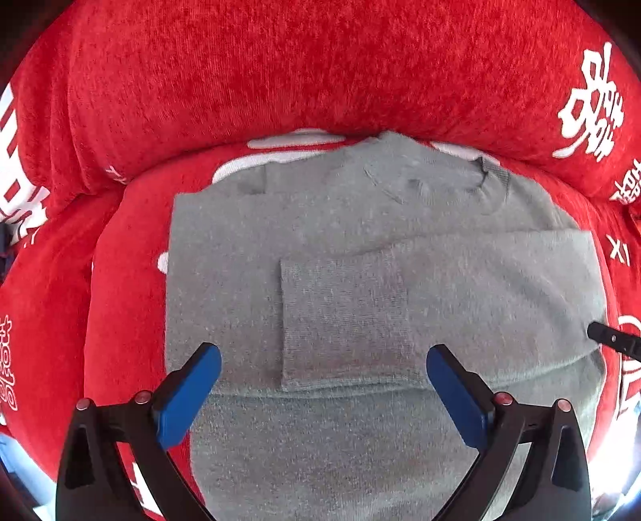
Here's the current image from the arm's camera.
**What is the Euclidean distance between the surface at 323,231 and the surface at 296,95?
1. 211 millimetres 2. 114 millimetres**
2.

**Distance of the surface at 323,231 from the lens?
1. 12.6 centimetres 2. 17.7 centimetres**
2.

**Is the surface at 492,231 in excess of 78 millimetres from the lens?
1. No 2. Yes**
2.

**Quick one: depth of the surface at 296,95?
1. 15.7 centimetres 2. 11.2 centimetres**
1.

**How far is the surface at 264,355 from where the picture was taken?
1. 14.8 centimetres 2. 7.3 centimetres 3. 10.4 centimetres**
1.

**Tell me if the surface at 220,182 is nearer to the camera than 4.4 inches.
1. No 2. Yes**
1.

